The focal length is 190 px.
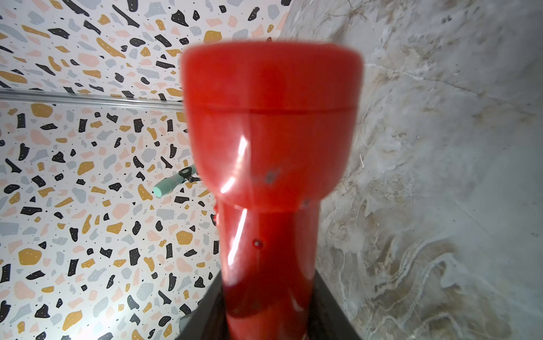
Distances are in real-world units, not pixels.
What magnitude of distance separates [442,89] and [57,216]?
109.9 centimetres

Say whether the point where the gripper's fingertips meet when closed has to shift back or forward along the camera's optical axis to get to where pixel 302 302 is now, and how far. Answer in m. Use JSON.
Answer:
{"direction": "back", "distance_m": 0.025}

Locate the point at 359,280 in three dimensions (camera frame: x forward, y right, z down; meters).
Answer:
(0.261, 0.126, 0.144)

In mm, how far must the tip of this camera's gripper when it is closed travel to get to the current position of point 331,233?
255

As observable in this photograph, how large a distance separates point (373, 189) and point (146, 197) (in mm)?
849

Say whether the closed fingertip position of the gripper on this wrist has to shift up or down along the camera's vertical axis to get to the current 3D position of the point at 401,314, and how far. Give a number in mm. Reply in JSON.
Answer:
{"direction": "down", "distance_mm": 96}

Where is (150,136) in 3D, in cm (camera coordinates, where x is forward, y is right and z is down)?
(83.0, -51.3, -12.9)

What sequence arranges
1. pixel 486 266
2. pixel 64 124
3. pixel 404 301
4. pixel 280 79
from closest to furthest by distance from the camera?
pixel 280 79
pixel 486 266
pixel 404 301
pixel 64 124

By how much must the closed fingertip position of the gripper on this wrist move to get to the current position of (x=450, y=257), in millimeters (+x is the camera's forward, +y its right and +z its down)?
(66, 156, 19)

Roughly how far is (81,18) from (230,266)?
2.434 ft

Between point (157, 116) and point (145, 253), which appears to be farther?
point (157, 116)

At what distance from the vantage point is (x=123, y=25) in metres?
0.515

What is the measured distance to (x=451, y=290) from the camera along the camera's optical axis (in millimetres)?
162

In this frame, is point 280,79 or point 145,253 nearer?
point 280,79

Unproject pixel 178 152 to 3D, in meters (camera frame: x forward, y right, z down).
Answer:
(0.854, -0.398, -0.068)

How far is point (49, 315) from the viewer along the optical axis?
0.649 meters

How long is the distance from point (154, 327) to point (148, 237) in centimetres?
31.0

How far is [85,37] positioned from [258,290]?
0.794 m

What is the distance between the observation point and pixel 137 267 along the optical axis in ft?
2.423

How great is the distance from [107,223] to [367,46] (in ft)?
3.162

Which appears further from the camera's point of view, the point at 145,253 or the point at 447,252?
the point at 145,253

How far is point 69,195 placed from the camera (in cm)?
72.3

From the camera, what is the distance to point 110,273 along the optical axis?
71.4 centimetres

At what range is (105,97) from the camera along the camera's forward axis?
0.777 meters

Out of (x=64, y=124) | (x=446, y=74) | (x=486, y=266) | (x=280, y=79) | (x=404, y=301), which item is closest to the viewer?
(x=280, y=79)

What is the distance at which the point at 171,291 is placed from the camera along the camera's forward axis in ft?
2.477

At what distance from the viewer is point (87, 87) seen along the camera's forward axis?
722 millimetres
